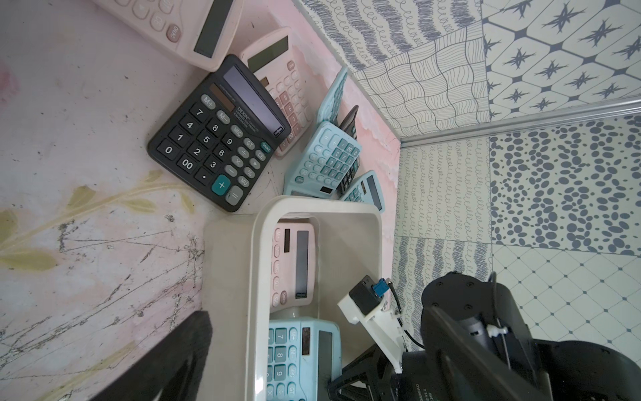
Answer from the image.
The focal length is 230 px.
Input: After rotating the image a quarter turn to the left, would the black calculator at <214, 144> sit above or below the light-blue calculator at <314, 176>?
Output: below
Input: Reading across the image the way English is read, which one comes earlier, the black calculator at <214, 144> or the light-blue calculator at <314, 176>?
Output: the black calculator
